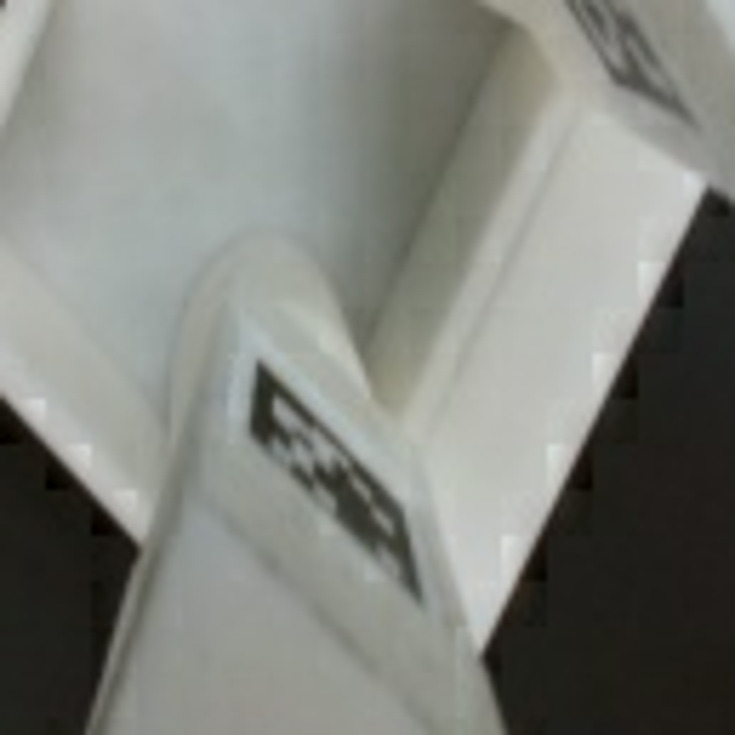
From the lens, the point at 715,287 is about 7 in away.
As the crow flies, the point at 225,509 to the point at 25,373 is 3 in.
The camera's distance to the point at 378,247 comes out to 6 in.
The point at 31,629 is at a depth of 6 in.
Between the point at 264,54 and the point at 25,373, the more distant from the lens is the point at 264,54.
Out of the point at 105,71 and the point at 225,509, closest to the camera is the point at 225,509.
